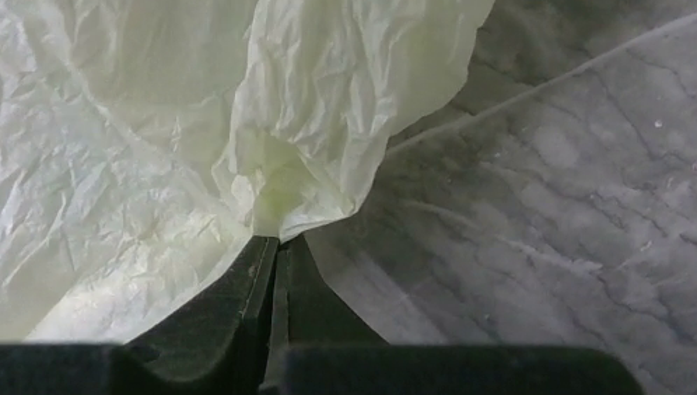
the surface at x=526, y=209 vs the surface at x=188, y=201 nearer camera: The surface at x=526, y=209.
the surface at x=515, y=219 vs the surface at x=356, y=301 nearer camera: The surface at x=515, y=219.
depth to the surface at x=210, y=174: 16.3 cm.
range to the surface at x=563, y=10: 12.0 cm.
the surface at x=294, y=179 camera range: 13.9 cm.
